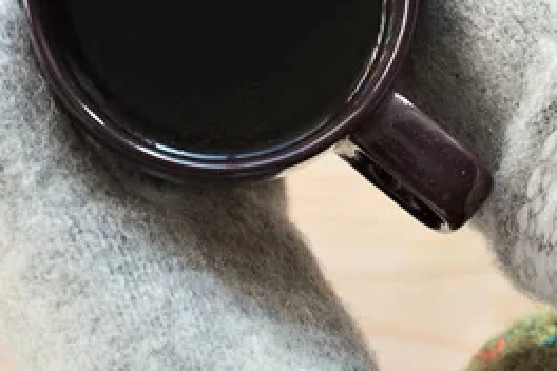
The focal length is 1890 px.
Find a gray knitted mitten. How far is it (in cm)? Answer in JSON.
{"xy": [555, 34], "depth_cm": 45.4}
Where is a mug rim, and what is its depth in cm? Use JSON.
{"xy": [355, 100], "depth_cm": 43.9}
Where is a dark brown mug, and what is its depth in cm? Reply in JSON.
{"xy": [237, 5], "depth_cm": 45.1}
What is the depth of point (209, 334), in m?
0.45
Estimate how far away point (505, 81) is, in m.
0.46
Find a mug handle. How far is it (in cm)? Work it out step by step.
Location: (418, 165)
Endpoints: (361, 123), (477, 209)
Span in pixels = sqrt((477 - 361)^2 + (209 - 123)^2) = 144 px
True span: about 3.3 cm
Distance = focal length * true span / span in pixels = 1890 * 3.3 / 144 = 43.3 cm
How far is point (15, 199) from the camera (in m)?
0.45
